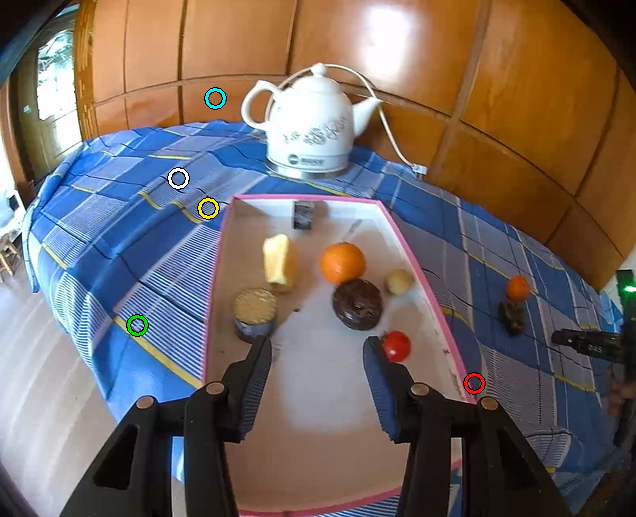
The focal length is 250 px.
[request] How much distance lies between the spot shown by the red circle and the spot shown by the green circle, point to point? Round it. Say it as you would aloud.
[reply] thirty centimetres
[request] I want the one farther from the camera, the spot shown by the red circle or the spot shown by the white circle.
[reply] the spot shown by the white circle
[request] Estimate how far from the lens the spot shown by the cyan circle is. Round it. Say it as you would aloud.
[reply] fifty-one centimetres
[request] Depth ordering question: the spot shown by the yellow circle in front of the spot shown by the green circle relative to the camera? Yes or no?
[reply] no
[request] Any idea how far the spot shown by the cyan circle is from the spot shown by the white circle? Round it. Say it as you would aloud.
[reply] forty centimetres
